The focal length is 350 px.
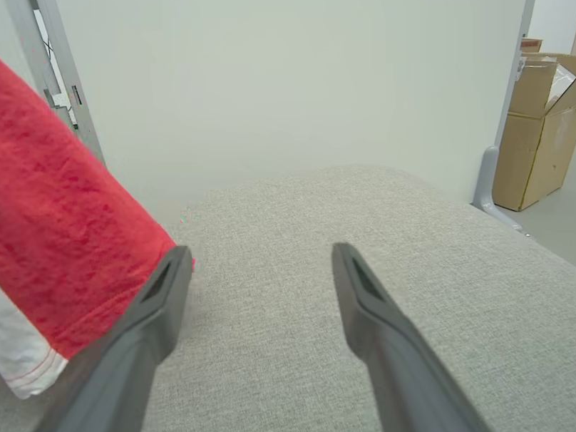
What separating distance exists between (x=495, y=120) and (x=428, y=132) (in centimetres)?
19.3

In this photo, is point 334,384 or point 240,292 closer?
point 334,384

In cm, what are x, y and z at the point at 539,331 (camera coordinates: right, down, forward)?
(17.7, 8.2, 26.4)

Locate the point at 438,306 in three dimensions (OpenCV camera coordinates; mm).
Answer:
(115, 70, 282)

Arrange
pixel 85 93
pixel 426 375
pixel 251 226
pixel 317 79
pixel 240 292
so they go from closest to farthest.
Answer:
pixel 426 375 → pixel 240 292 → pixel 251 226 → pixel 85 93 → pixel 317 79

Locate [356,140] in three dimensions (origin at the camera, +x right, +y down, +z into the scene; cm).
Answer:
(16.1, -18.0, 86.7)

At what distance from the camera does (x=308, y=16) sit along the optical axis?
71.6 cm

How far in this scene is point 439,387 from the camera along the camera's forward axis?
66 millimetres

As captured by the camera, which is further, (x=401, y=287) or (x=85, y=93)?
(x=85, y=93)

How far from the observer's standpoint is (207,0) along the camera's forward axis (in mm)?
650

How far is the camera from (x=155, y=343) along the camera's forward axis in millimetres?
77

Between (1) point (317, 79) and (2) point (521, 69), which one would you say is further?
(2) point (521, 69)

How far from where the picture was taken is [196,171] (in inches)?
30.84

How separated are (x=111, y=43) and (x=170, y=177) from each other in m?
0.28

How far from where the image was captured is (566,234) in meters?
1.09

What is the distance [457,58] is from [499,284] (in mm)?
713

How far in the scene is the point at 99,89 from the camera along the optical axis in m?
0.66

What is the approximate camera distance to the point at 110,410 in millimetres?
57

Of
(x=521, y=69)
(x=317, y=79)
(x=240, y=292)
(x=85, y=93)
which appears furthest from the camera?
(x=521, y=69)

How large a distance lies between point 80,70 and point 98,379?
0.74 m

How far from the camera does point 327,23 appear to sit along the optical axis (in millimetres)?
733

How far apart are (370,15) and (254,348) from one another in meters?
0.74

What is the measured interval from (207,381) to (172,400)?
2.4 cm
